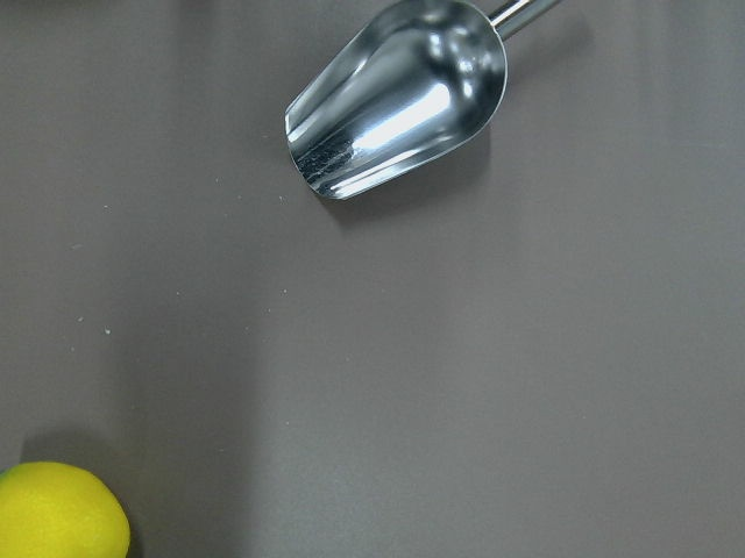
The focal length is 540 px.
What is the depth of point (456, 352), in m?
0.363
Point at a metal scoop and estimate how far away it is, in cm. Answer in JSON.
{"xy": [414, 86], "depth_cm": 34.5}
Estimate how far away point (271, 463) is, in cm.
35.5
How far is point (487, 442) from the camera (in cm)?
36.2
